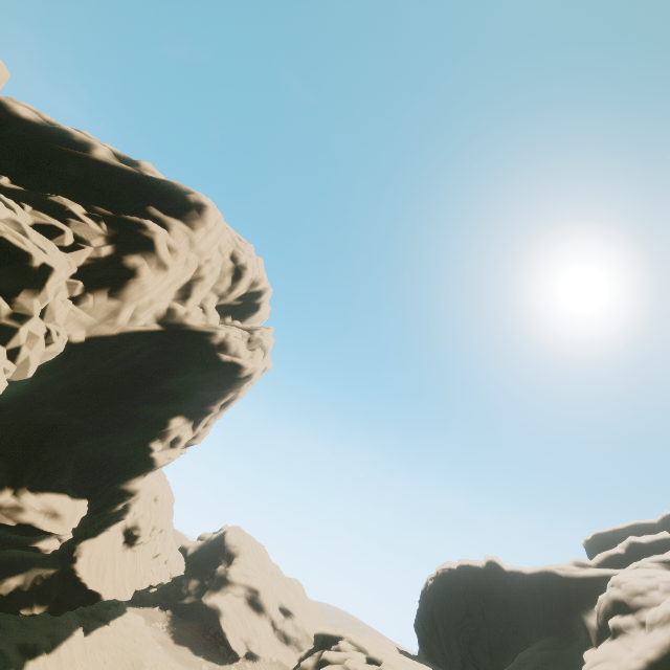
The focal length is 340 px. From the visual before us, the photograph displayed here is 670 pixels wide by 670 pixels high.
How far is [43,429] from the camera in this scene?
27.0 metres

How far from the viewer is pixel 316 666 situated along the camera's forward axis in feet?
105

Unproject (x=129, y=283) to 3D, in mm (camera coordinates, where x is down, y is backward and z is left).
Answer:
(-3473, -22453, 13788)

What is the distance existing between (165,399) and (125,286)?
13.0 m

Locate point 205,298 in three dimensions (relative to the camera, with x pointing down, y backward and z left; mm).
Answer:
(-3448, -31984, 12344)

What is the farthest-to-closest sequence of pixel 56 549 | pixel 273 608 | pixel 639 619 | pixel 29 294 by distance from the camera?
pixel 273 608 > pixel 56 549 > pixel 639 619 > pixel 29 294

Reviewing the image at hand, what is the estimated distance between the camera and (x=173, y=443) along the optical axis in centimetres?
3547

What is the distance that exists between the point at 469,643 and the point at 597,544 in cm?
2637

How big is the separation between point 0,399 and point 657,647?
46414 millimetres

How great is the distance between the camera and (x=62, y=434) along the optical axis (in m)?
27.9

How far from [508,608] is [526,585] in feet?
11.8

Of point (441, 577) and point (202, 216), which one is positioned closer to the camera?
point (202, 216)

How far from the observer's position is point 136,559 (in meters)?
37.3

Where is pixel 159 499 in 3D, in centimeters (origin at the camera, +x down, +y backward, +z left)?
(2144, -4356, 2280)

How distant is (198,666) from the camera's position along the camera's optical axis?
60156 millimetres

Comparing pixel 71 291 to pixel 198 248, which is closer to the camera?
pixel 71 291

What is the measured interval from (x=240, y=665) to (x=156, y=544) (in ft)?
146

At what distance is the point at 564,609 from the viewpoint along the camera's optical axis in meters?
33.8

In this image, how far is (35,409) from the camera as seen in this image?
85.4ft

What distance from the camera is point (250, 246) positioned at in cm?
3659

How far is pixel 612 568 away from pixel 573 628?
28.5 ft

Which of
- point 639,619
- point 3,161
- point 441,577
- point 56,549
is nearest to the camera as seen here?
point 3,161

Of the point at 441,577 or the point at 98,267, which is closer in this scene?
the point at 98,267
